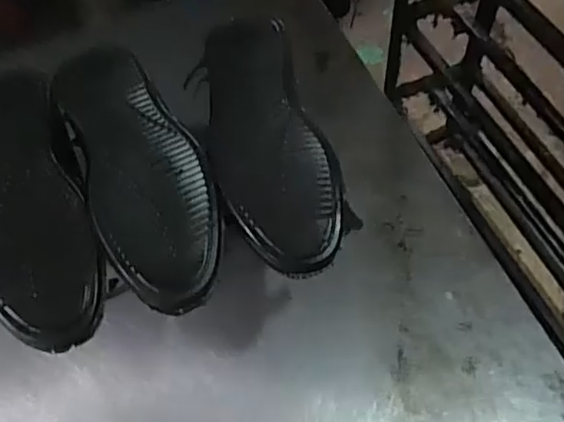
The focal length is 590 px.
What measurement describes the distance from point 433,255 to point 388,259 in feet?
0.166

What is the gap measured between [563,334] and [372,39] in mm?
1011

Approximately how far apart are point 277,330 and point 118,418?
18.3 cm

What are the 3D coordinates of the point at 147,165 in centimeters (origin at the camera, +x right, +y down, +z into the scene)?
(-11.1, -3.8, 48.4)

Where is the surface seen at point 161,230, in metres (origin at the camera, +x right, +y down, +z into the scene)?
(-0.094, 0.015, 0.459)

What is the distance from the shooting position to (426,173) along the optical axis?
699mm

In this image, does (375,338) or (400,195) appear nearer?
(375,338)

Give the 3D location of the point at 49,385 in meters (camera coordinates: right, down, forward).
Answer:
(-0.240, 0.180, 0.604)

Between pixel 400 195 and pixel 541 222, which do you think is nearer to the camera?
pixel 400 195

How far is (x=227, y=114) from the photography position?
51.9cm

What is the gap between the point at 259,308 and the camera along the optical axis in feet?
2.050

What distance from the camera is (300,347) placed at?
23.71 inches

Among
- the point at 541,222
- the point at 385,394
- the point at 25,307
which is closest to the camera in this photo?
the point at 25,307

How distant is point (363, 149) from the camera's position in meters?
0.709

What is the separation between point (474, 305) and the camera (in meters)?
0.610

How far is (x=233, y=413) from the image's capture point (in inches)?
22.93

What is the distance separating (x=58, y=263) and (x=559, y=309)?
4.015 ft

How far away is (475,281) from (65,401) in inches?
17.46

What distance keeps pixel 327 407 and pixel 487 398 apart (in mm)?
154

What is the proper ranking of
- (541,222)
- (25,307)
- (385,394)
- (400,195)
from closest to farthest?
1. (25,307)
2. (385,394)
3. (400,195)
4. (541,222)

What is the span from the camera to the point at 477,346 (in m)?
0.591

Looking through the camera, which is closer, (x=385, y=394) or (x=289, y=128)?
(x=289, y=128)

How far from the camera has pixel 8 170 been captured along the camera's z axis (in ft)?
1.636
